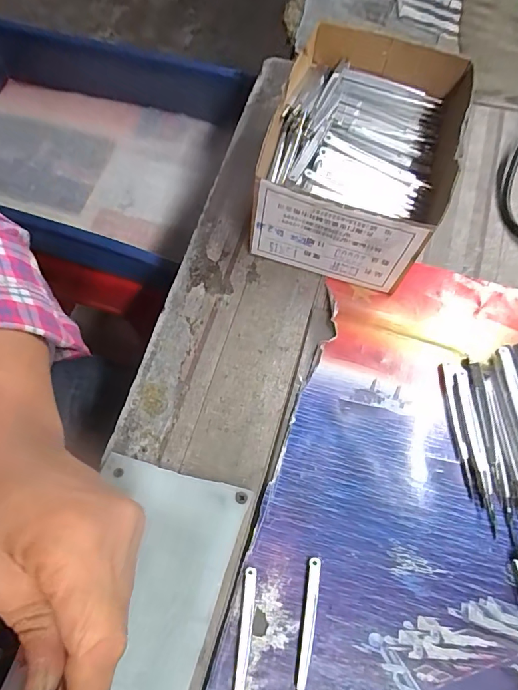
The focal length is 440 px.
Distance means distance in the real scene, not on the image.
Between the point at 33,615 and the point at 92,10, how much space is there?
5.983 feet

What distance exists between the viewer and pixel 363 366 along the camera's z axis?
1.020ft

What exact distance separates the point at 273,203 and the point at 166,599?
0.817ft

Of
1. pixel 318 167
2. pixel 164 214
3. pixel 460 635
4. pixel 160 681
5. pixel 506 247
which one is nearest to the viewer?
pixel 160 681

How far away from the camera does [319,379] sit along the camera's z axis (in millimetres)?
305

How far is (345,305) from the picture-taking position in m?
0.332

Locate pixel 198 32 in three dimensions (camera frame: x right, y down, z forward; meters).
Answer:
(-0.179, -0.878, 1.419)

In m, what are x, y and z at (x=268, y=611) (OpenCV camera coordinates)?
(0.006, 0.157, 0.235)

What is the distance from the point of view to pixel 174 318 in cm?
32.1

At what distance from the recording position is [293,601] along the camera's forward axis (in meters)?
0.239

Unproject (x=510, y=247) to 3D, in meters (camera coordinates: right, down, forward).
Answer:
(0.196, -0.070, 0.367)

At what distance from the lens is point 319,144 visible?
33.3 centimetres

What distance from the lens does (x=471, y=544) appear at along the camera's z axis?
0.261 metres

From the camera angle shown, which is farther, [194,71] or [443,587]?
[194,71]

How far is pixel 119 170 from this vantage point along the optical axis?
588 mm

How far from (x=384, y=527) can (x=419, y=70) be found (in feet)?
1.073

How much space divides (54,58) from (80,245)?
30.1cm

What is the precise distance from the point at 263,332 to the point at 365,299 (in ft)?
0.268

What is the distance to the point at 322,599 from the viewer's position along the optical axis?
0.788 ft

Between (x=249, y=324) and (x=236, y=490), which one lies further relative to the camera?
(x=249, y=324)

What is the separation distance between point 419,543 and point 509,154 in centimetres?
33.2

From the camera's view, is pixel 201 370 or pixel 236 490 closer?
pixel 236 490

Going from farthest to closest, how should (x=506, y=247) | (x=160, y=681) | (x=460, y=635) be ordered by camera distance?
(x=506, y=247) → (x=460, y=635) → (x=160, y=681)
